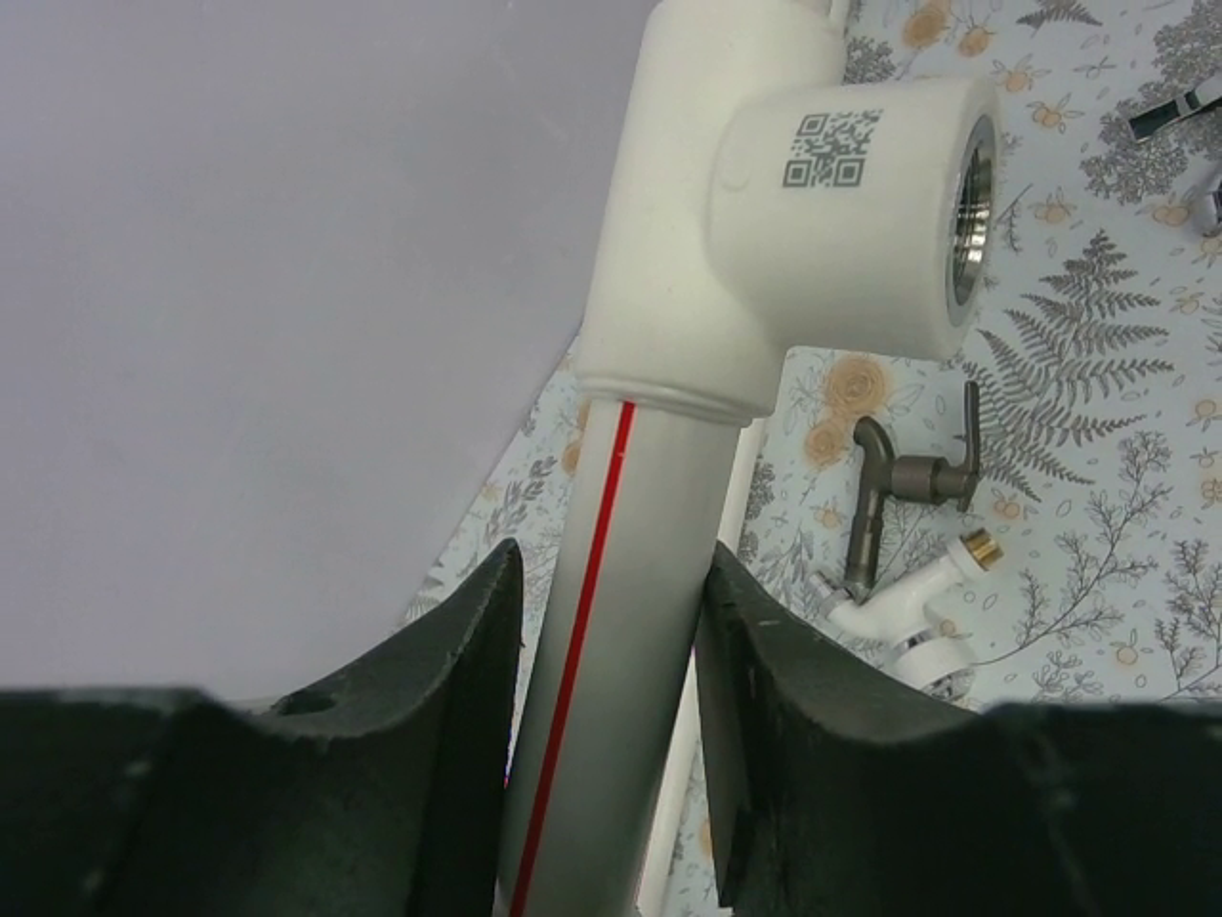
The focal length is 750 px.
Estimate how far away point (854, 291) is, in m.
0.10
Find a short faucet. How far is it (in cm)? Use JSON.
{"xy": [919, 478], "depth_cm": 44.1}
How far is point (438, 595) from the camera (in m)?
0.71
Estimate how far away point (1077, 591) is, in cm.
40.7
